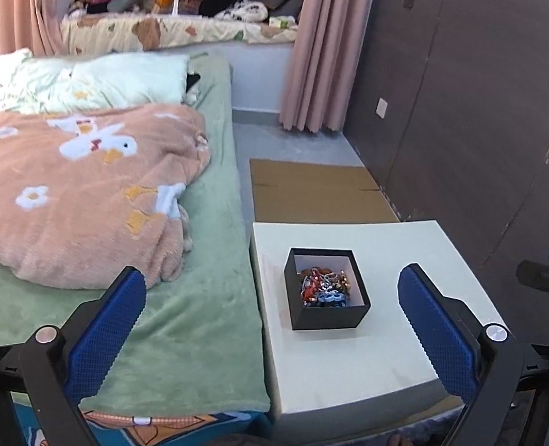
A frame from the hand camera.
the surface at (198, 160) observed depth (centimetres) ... 74.9
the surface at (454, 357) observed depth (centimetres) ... 8.0
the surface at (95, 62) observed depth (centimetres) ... 96.5
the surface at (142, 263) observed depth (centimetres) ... 44.6
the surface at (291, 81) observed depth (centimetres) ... 173.8
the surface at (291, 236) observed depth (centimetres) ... 61.2
